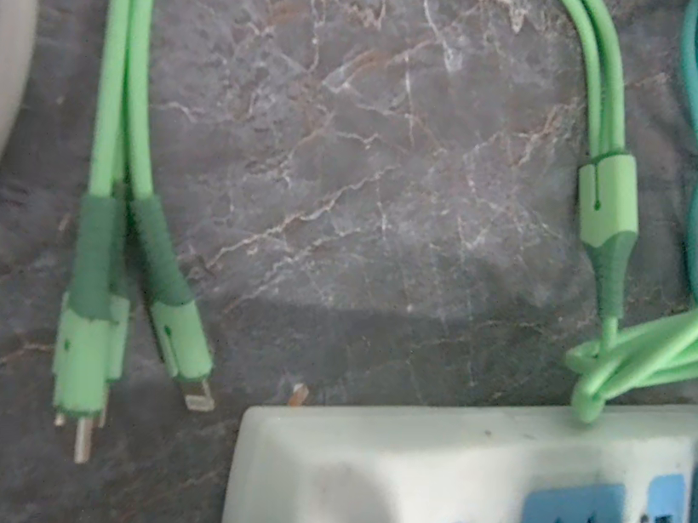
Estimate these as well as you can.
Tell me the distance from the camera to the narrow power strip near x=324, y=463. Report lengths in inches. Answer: approximately 3.7 in
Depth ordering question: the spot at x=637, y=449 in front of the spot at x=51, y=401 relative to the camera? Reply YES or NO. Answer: NO
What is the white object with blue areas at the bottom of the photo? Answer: It looks like a power strip.
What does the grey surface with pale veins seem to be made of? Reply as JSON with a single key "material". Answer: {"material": "marble or marble-look stone"}
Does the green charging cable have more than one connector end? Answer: Yes, it splits into several connector ends.
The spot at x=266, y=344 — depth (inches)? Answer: approximately 4.6 in
